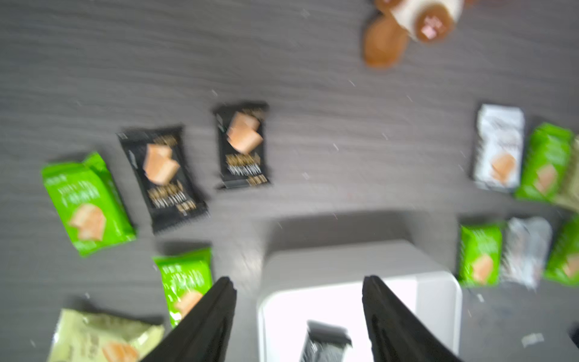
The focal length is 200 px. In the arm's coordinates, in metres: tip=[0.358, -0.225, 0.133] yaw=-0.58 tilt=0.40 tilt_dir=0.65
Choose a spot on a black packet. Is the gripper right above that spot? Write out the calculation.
Black packet: at (173, 200)
Where the gripper would land: (276, 215)
Gap right in the picture ≈ -0.096 m
Gap up in the picture ≈ 0.021 m
Picture right, in the arm's axes = (cos(yaw), sin(yaw)) = (cos(-0.58), sin(-0.58)) = (0.836, -0.548)
Picture up, in the arm's axes = (-sin(yaw), cos(yaw)) = (0.548, 0.836)
Move = gap right × picture right + gap up × picture up = -0.096 × (0.836, -0.548) + 0.021 × (0.548, 0.836) = (-0.069, 0.070) m
Target = tip + move = (0.358, -0.225) + (-0.069, 0.070) = (0.289, -0.155) m
Length of the move = √((-0.069)² + 0.070²) = 0.098 m
Lined up (within 0.02 m)? 0.098 ≥ 0.02, so no
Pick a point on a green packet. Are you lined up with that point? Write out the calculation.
Green packet: at (79, 184)
Where the gripper would land: (276, 215)
Gap right in the picture ≈ -0.174 m
Gap up in the picture ≈ 0.037 m
Picture right, in the arm's axes = (cos(yaw), sin(yaw)) = (cos(-0.58), sin(-0.58)) = (0.836, -0.548)
Picture up, in the arm's axes = (-sin(yaw), cos(yaw)) = (0.548, 0.836)
Move = gap right × picture right + gap up × picture up = -0.174 × (0.836, -0.548) + 0.037 × (0.548, 0.836) = (-0.125, 0.126) m
Target = tip + move = (0.358, -0.225) + (-0.125, 0.126) = (0.233, -0.099) m
Length of the move = √((-0.125)² + 0.126²) = 0.177 m
Lined up (within 0.02 m)? 0.177 ≥ 0.02, so no
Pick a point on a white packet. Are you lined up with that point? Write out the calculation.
White packet: at (501, 121)
Where the gripper would land: (276, 215)
Gap right in the picture ≈ 0.247 m
Gap up in the picture ≈ 0.094 m
Picture right, in the arm's axes = (cos(yaw), sin(yaw)) = (cos(-0.58), sin(-0.58)) = (0.836, -0.548)
Picture up, in the arm's axes = (-sin(yaw), cos(yaw)) = (0.548, 0.836)
Move = gap right × picture right + gap up × picture up = 0.247 × (0.836, -0.548) + 0.094 × (0.548, 0.836) = (0.258, -0.057) m
Target = tip + move = (0.358, -0.225) + (0.258, -0.057) = (0.616, -0.282) m
Length of the move = √(0.258² + (-0.057)²) = 0.264 m
Lined up (within 0.02 m)? 0.264 ≥ 0.02, so no
